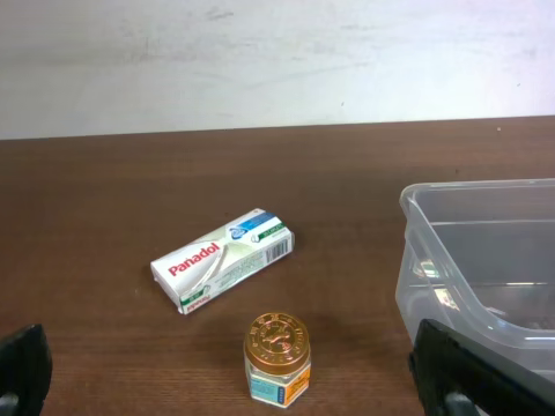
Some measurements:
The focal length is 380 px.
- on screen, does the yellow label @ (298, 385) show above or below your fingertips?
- below
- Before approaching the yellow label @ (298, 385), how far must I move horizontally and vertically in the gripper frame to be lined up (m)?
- 0.04 meters right / 0.13 meters down
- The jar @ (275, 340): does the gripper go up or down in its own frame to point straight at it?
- down
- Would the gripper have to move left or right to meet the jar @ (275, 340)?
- right
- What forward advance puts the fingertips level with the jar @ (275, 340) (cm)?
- ~10 centimeters
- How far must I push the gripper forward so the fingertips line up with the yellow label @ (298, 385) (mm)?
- ~90 millimeters
